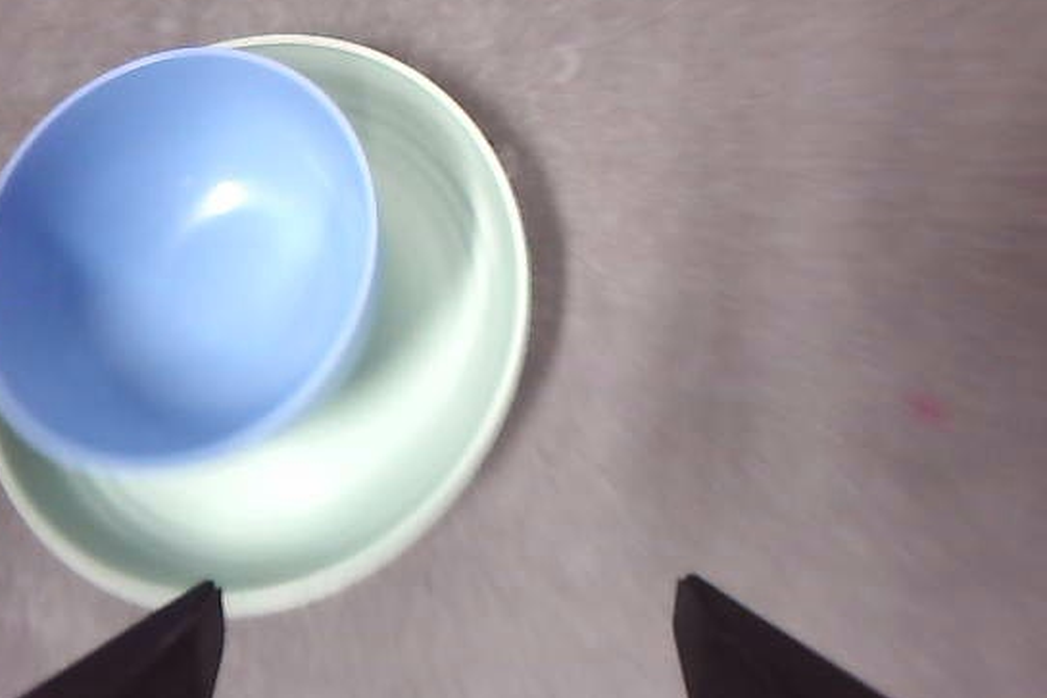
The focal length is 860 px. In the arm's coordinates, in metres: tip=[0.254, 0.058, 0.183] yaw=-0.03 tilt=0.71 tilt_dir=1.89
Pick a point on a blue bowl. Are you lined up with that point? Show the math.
Blue bowl: at (173, 250)
Spot straight below the gripper: (591, 637)
Offset right in the picture ≈ -0.151 m
Offset up in the picture ≈ 0.142 m
Picture right, in the arm's axes = (cos(yaw), sin(yaw)) = (cos(-0.03), sin(-0.03)) = (1.000, -0.030)
Picture up, in the arm's axes = (-sin(yaw), cos(yaw)) = (0.030, 1.000)
Move = offset right × picture right + offset up × picture up = -0.151 × (1.000, -0.030) + 0.142 × (0.030, 1.000) = (-0.147, 0.147) m
Goal = tip + move = (0.254, 0.058) + (-0.147, 0.147) = (0.107, 0.205) m
Distance to move = √((-0.147)² + 0.147²) = 0.208 m
Lined up (within 0.02 m)? 0.208 ≥ 0.02, so no
